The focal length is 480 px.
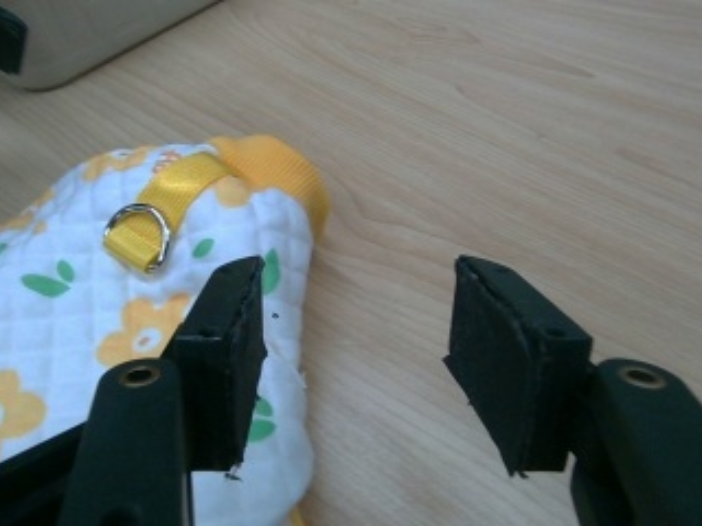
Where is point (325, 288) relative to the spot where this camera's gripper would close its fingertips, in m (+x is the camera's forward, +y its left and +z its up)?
(0.085, 0.011, -0.004)

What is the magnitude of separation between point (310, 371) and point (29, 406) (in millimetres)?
90

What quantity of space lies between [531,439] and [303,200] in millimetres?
114

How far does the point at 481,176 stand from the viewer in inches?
9.17

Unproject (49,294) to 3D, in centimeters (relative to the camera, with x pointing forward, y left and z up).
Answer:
(13.8, 9.2, -1.0)

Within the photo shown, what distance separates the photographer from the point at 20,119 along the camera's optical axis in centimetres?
28.5

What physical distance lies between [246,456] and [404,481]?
6.0 centimetres

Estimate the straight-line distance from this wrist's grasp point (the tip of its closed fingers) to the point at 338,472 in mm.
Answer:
74

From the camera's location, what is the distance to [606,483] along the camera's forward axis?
65mm

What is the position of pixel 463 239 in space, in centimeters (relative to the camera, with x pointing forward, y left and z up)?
(21.0, -4.8, 1.0)

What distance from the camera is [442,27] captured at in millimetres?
319

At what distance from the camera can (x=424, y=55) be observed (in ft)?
0.983

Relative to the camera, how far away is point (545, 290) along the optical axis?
0.633ft

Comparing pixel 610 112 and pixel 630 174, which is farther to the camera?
pixel 610 112

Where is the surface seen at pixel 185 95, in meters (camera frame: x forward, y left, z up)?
(0.289, 0.103, 0.105)

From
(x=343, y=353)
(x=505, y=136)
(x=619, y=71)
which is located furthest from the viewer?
(x=619, y=71)

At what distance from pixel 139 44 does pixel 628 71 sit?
1.037 feet

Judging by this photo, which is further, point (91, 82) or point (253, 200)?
point (91, 82)

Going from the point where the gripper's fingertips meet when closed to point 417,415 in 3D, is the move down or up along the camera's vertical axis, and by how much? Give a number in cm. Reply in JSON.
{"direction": "down", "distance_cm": 4.6}

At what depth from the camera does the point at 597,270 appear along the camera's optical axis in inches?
7.79

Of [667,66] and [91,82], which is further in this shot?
[91,82]

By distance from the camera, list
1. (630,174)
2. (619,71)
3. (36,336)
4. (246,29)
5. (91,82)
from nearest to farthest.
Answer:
(36,336)
(630,174)
(619,71)
(91,82)
(246,29)

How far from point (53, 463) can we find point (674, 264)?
8.60 inches

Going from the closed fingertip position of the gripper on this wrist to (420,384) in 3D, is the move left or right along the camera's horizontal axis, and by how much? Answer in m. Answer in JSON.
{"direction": "right", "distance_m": 0.023}

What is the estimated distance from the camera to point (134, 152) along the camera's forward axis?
0.169 metres

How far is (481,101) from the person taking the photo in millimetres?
268

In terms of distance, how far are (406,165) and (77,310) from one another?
0.163 metres
